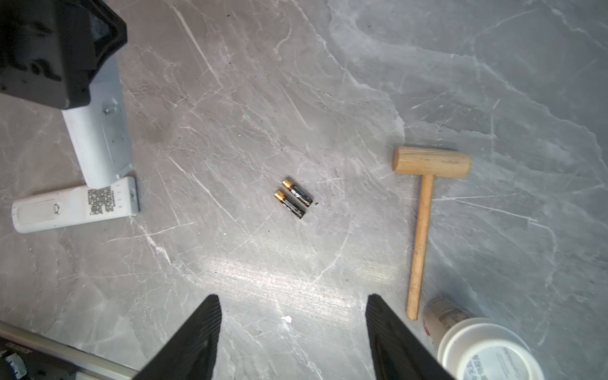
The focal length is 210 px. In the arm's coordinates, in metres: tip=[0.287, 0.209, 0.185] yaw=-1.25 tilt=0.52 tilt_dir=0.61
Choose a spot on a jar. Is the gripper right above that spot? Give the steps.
Jar: pixel (487, 351)
Spot straight below the gripper: (316, 231)
Gap right in the image: about 0.140 m
Gap up in the image: about -0.072 m
Image right, in the arm's axes = (cos(yaw), sin(yaw)) = (cos(-1.25), sin(-1.25)) = (0.315, -0.949)
Image up, in the arm's axes = (-sin(yaw), cos(yaw)) = (0.949, 0.315)
Move = gap right * image right + gap up * image up = 0.140 * (0.315, -0.949) + (-0.072) * (0.949, 0.315) = (-0.024, -0.156) m
Target = tip + move = (0.287, 0.209) + (-0.024, -0.156) = (0.263, 0.053) m
Distance to move = sqrt((-0.024)^2 + (-0.156)^2) = 0.158 m
Lined up (within 0.02 m)? 0.158 >= 0.02, so no
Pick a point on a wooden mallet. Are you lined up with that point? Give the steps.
Wooden mallet: pixel (427, 184)
Spot straight below the gripper: (316, 231)
Gap right in the image: about 0.122 m
Gap up in the image: about 0.054 m
Image right, in the arm's axes = (cos(yaw), sin(yaw)) = (cos(-1.25), sin(-1.25)) = (0.315, -0.949)
Image up, in the arm's axes = (-sin(yaw), cos(yaw)) = (0.949, 0.315)
Move = gap right * image right + gap up * image up = 0.122 * (0.315, -0.949) + 0.054 * (0.949, 0.315) = (0.090, -0.099) m
Target = tip + move = (0.287, 0.209) + (0.090, -0.099) = (0.377, 0.110) m
Distance to move = sqrt(0.090^2 + (-0.099)^2) = 0.134 m
Lined up (within 0.02 m)? 0.134 >= 0.02, so no
